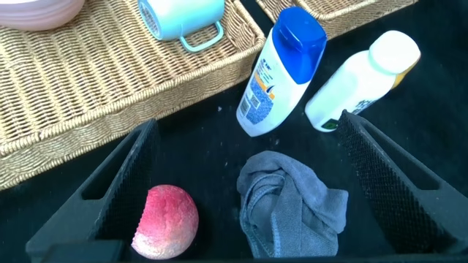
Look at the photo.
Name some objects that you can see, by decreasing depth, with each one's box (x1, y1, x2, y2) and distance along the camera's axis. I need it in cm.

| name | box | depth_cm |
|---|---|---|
| light blue mug | [138, 0, 224, 53] | 29.6 |
| wicker basket | [0, 0, 265, 189] | 29.3 |
| white plastic bottle | [305, 31, 420, 132] | 24.4 |
| gray cloth | [237, 151, 348, 258] | 22.3 |
| red peach | [132, 185, 199, 259] | 19.8 |
| white plastic bottle | [236, 7, 327, 137] | 19.2 |

